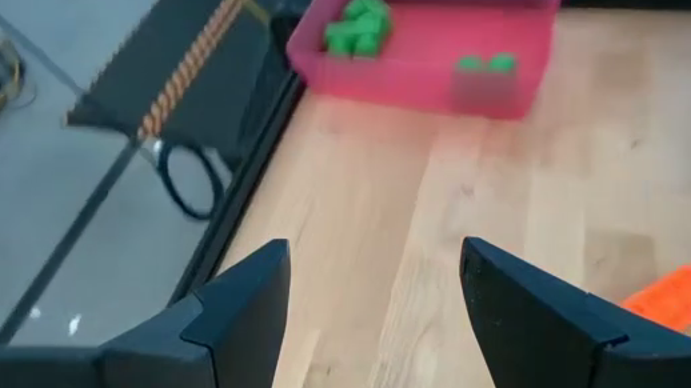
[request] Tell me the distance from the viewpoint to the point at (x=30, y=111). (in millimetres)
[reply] 2008 millimetres
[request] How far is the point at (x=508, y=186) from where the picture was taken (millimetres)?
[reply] 387 millimetres
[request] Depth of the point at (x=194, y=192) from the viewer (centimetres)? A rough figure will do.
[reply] 149 centimetres
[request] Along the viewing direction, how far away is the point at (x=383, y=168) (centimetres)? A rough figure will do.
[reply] 42 centimetres
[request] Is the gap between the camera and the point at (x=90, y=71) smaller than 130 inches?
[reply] Yep
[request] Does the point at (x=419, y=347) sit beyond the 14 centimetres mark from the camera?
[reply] Yep
